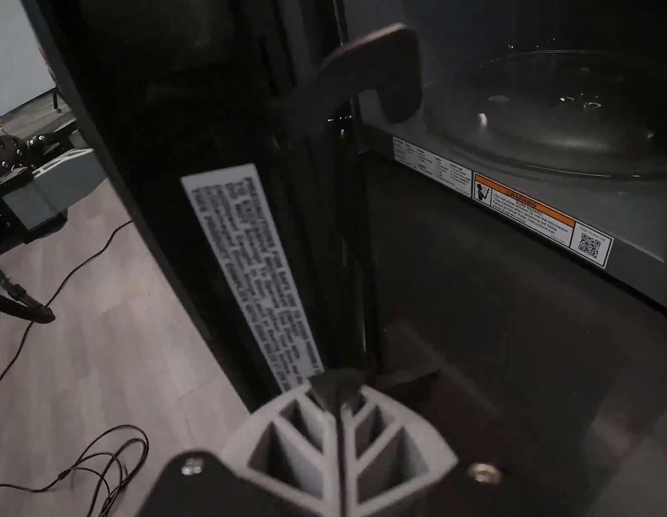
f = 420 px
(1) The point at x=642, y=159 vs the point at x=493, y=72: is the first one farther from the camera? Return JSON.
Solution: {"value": false}
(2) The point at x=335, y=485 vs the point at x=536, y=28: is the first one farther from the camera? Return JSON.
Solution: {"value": false}
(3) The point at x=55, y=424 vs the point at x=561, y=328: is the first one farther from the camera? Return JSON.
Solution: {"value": true}
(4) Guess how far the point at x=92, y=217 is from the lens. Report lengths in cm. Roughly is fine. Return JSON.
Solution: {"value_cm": 252}
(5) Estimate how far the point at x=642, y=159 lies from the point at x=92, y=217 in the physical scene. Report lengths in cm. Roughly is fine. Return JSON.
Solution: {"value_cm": 284}
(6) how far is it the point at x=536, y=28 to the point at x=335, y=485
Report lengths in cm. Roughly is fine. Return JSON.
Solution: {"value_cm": 66}
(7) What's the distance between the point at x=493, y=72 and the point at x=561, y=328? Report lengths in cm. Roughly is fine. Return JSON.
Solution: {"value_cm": 37}
